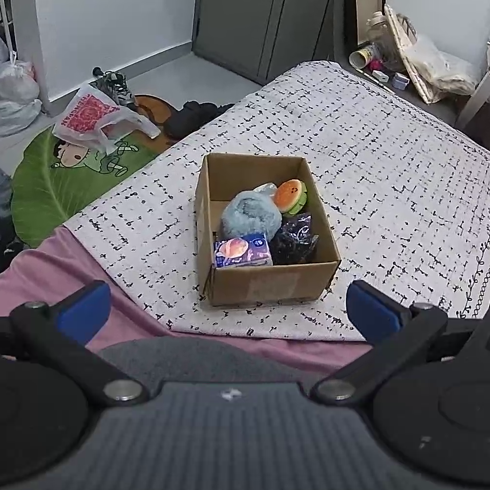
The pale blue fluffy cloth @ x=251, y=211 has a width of 82 millimetres.
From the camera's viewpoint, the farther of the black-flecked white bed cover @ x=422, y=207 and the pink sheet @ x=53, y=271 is the black-flecked white bed cover.
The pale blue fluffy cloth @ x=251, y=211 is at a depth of 501 millimetres.
